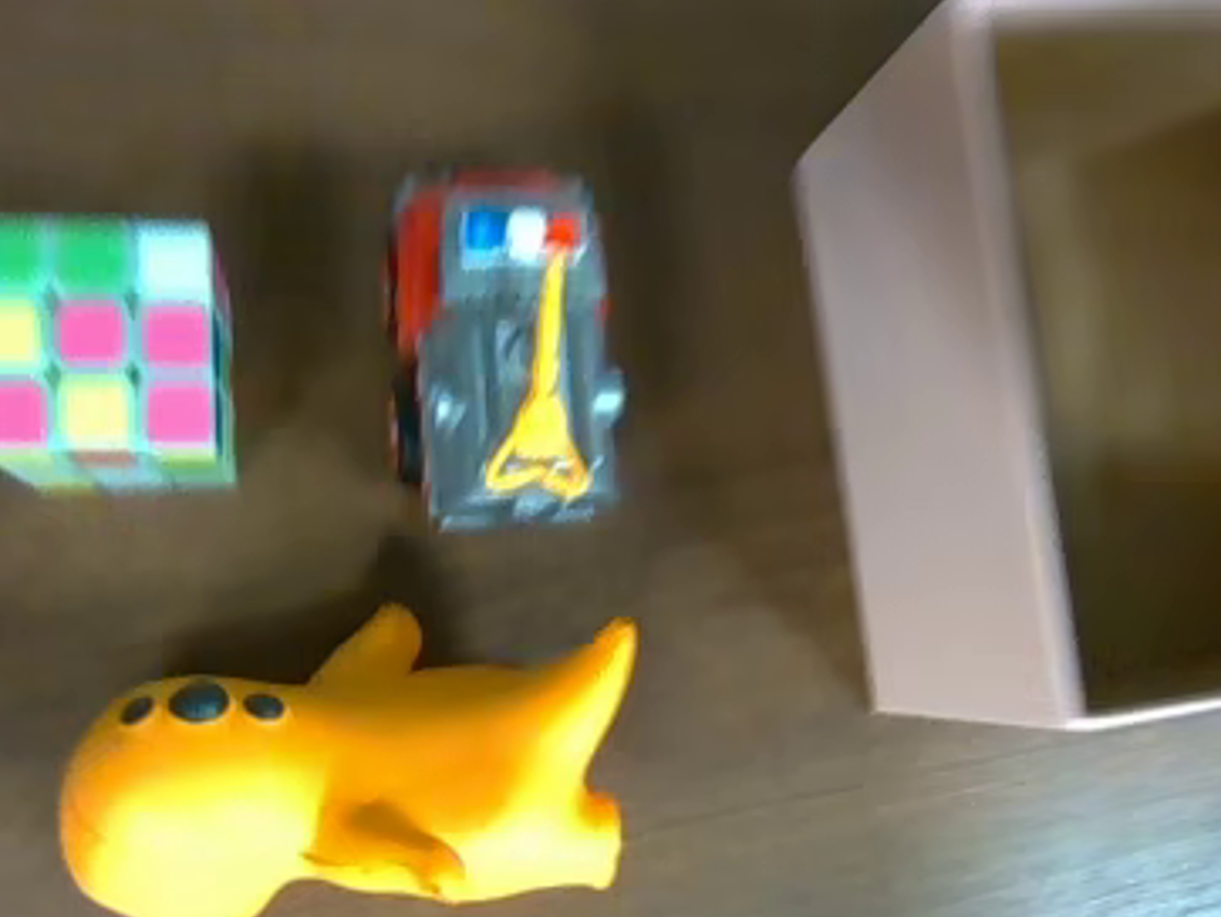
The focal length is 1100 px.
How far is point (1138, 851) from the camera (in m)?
0.380
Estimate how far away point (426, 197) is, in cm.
28.4
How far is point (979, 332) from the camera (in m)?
0.274
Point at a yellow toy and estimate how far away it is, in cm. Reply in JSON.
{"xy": [342, 790], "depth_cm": 26.2}
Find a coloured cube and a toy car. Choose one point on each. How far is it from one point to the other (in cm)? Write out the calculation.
Coloured cube: pixel (96, 345), depth ≈ 26.3 cm
Toy car: pixel (504, 396), depth ≈ 26.7 cm
Gap across the image ≈ 9.9 cm
Depth gap = 26.7 - 26.3 = 0.4 cm
Distance = √(gap across the image² + depth gap²) = √(9.9² + 0.4²) = 9.9 cm
